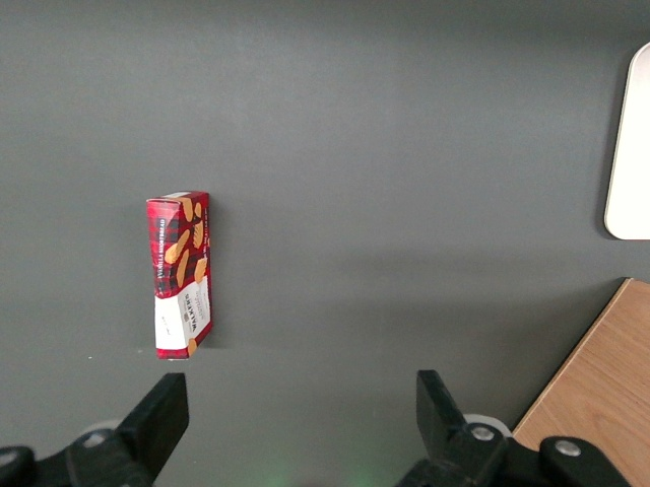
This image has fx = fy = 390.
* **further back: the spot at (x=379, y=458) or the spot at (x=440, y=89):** the spot at (x=379, y=458)
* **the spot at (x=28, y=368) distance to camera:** 583 mm
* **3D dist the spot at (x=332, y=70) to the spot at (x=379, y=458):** 593 mm
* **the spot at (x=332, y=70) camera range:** 497 mm
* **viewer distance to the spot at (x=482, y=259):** 561 mm
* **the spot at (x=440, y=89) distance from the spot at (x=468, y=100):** 40 mm
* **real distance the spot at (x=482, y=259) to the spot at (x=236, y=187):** 359 mm
